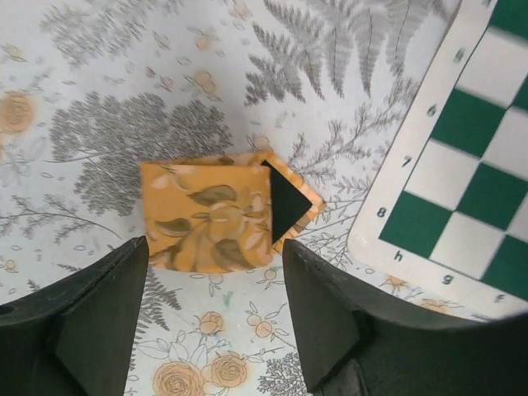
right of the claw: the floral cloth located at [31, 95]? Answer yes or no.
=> no
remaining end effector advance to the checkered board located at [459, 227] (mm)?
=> 59 millimeters.
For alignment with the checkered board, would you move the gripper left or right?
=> Right, no doubt.
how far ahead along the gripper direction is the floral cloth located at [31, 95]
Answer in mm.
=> 143 millimeters forward.
